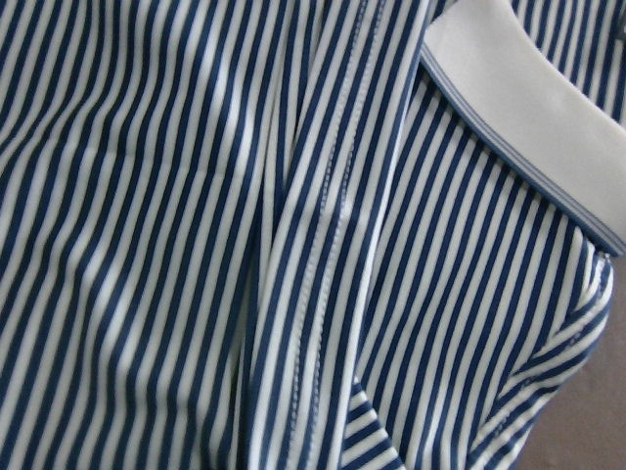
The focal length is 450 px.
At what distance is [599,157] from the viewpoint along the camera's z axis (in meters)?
0.163

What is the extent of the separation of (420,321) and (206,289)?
0.239 ft

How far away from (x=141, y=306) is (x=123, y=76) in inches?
3.10

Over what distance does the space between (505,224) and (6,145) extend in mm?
173

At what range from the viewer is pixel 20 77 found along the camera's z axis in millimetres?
153

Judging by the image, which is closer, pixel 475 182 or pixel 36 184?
pixel 36 184

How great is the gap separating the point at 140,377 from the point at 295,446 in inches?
2.04

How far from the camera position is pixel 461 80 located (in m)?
0.168

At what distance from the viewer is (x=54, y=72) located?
0.155m

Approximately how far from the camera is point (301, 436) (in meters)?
0.136

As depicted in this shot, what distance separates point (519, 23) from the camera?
6.89 inches

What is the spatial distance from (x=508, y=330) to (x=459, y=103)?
8.4 centimetres

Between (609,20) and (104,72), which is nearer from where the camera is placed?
(104,72)

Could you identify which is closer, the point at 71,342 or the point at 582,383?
the point at 71,342

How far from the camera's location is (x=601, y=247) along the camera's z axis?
0.541 feet

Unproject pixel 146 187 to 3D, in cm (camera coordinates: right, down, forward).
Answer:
(-5.6, -1.5, 14.9)

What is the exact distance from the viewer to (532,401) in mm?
160

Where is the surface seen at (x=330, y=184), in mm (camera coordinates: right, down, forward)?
(5, -17, 153)

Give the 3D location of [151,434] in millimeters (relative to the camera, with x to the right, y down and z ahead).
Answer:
(-50, 61, 138)

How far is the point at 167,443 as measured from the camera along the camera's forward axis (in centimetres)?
13.8
